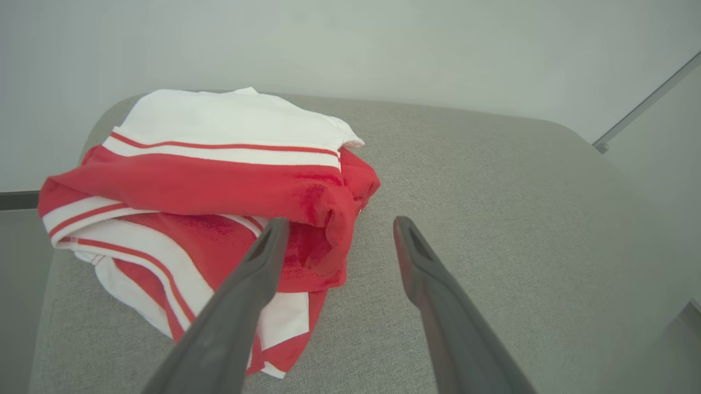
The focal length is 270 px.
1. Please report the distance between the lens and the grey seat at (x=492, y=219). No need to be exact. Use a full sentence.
The range from the camera to the grey seat at (x=492, y=219) is 305 mm.
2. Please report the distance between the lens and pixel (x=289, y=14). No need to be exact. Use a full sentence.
The range from the camera to pixel (x=289, y=14) is 392 mm.
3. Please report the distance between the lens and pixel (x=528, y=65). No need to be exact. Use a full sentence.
The range from the camera to pixel (x=528, y=65) is 551 mm.
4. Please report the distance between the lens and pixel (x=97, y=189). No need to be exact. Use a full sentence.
The range from the camera to pixel (x=97, y=189) is 142 mm.
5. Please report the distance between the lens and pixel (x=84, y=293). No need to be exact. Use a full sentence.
The range from the camera to pixel (x=84, y=293) is 190 mm.
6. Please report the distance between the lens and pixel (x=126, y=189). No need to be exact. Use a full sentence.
The range from the camera to pixel (x=126, y=189) is 142 mm.
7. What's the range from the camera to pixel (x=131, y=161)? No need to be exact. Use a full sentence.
Pixel (x=131, y=161) appears at a camera distance of 148 mm.
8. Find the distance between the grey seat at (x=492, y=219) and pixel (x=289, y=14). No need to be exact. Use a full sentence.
Going straight from the grey seat at (x=492, y=219) to pixel (x=289, y=14) covers 403 mm.
